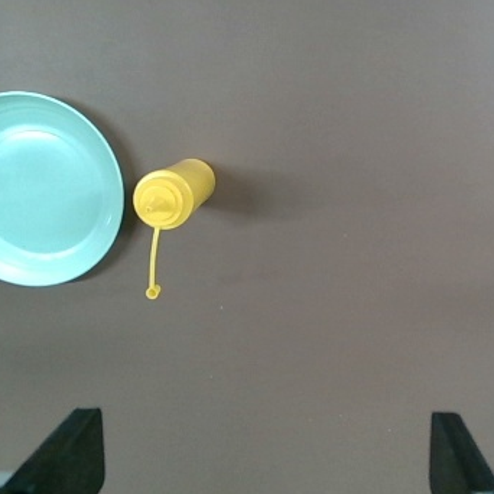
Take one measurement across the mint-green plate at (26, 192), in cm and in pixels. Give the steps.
Actual size ~ 19.8 cm
Edge pixels: (26, 93), (26, 285)
Apparent size = 285 - 93 = 192 px
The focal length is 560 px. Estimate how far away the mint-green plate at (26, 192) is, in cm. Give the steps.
Depth = focal length * actual size / apparent size = 560 * 19.8 / 192 = 57.8 cm
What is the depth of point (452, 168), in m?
0.58
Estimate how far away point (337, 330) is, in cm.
61.6
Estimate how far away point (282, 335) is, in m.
0.62
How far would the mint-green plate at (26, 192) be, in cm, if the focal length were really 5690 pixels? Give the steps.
Depth = focal length * actual size / apparent size = 5690 * 19.8 / 192 = 586.8 cm
